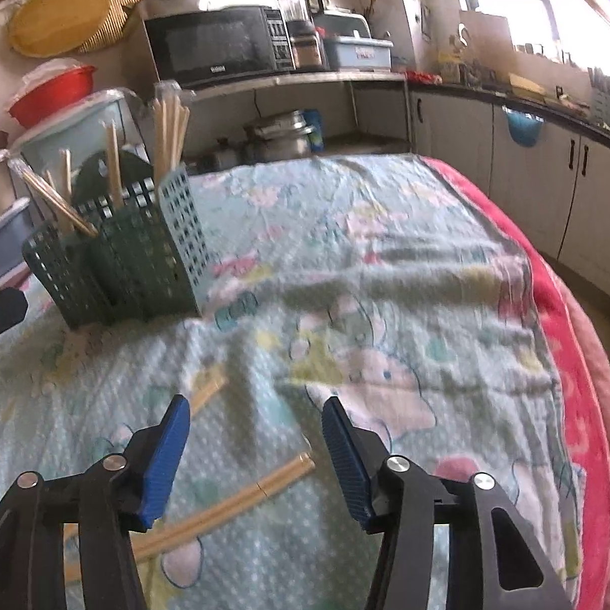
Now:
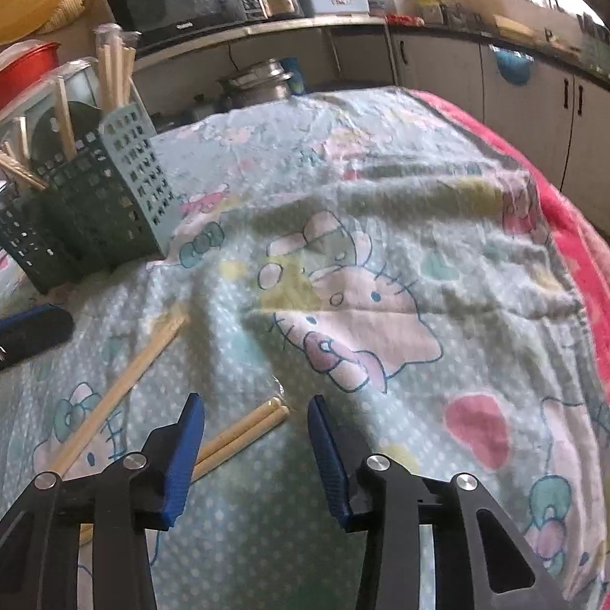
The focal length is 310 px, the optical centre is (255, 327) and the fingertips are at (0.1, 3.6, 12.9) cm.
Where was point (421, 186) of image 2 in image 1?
[432, 275]
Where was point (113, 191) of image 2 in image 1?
[160, 250]
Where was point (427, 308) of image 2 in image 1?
[427, 386]
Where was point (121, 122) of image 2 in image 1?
[173, 185]
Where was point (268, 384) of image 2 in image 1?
[298, 442]
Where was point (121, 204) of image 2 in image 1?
[167, 263]
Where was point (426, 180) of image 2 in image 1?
[436, 269]
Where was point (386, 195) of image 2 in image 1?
[401, 282]
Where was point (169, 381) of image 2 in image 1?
[211, 433]
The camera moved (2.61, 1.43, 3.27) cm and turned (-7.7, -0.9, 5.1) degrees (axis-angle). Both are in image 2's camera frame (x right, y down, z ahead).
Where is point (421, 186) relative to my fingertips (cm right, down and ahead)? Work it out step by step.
Same point in image 1: (432, 275)
Lens distortion: too large to triangulate
Estimated depth: about 18.1 cm
Right of the camera: about 11.9 cm
Down from the camera: about -10.1 cm
Offset = (right, down, depth) - fingertips = (11.9, -10.1, 18.1) - (0.1, 3.6, 12.9) = (11.8, -13.7, 5.2) cm
Between the fingers? no
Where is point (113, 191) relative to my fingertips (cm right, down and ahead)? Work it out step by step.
Same point in image 1: (160, 250)
Lens distortion: too large to triangulate
Estimated depth: about 19.1 cm
Right of the camera: about -10.3 cm
Down from the camera: about -9.8 cm
Offset = (right, down, depth) - fingertips = (-10.3, -9.8, 19.1) - (0.1, 3.6, 12.9) = (-10.4, -13.4, 6.2) cm
Between the fingers? no
